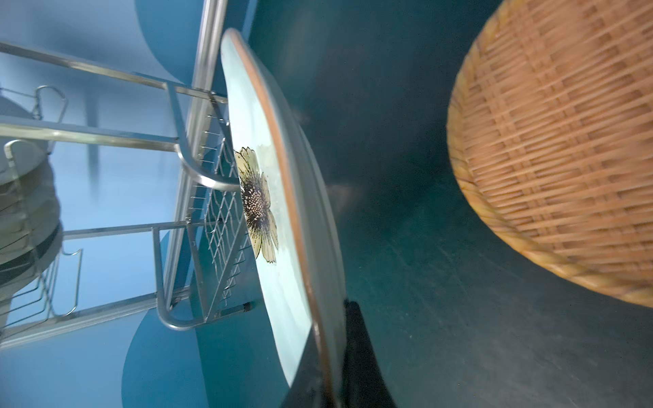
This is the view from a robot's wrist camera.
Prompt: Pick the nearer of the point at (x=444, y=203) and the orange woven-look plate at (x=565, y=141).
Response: The orange woven-look plate at (x=565, y=141) is in front.

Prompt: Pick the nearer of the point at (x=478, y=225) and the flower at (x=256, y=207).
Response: The flower at (x=256, y=207) is in front.

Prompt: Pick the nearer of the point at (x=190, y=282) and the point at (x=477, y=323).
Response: The point at (x=477, y=323) is in front.

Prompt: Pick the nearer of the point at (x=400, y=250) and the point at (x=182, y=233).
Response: The point at (x=400, y=250) is in front.

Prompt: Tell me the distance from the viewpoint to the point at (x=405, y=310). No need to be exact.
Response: 21 cm from the camera.

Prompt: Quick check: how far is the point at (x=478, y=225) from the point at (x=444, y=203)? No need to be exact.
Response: Estimated: 3 cm.

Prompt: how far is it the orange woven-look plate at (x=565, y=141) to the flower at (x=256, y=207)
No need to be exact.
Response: Best guess: 19 cm.

